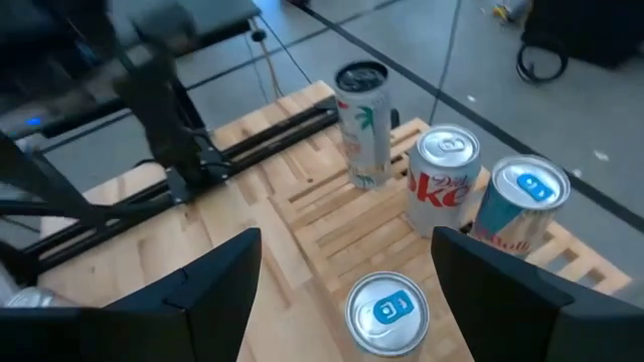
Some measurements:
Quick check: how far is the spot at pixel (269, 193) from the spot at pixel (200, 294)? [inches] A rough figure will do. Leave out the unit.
25
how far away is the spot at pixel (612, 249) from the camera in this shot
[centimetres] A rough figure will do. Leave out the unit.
131
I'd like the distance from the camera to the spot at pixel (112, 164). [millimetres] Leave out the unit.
2145
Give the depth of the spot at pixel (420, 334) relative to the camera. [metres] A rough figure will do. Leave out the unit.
0.19
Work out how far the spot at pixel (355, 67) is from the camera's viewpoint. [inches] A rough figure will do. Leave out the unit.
13
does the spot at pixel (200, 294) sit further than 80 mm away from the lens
no
